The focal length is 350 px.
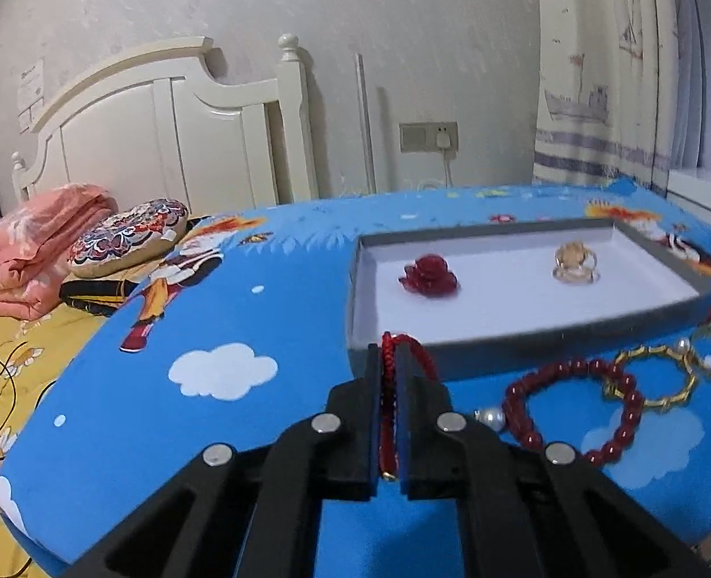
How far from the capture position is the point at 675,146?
1.313 feet

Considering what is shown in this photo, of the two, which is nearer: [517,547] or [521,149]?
[517,547]

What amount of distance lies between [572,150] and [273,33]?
90.1 cm

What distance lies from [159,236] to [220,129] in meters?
0.429

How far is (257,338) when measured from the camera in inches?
10.44

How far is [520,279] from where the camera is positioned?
28.2cm

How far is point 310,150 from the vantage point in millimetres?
974

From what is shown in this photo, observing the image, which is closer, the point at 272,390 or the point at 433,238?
the point at 272,390

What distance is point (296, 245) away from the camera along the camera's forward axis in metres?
0.427

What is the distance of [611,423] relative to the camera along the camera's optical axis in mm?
143

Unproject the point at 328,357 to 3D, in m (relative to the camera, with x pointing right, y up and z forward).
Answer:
(-0.019, -0.047, 0.237)

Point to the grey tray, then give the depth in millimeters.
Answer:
(527, 344), 182 millimeters

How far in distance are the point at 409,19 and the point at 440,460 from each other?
43.28 inches

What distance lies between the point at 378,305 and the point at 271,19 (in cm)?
101.9

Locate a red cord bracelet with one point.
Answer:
(388, 407)

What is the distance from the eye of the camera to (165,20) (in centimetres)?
80.0

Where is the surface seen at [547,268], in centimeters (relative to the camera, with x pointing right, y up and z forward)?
(17.7, 1.7, 29.1)

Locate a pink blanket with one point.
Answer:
(33, 248)

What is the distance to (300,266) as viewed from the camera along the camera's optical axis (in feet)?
1.226

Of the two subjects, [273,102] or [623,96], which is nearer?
[623,96]
